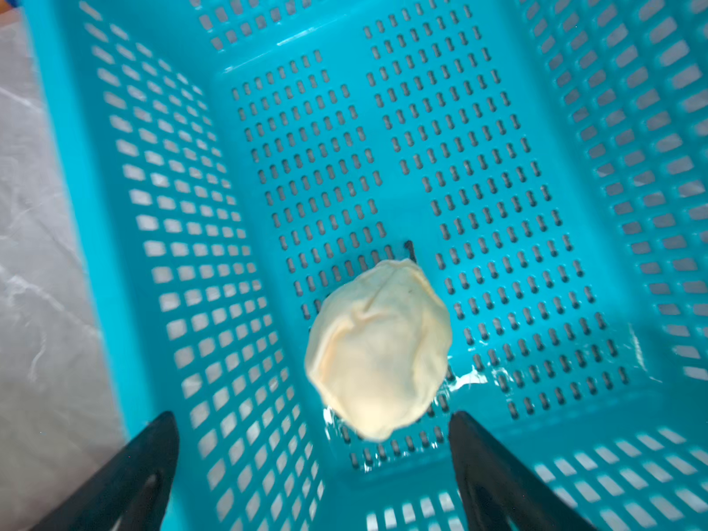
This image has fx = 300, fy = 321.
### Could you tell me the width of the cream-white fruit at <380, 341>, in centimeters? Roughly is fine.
around 7 cm

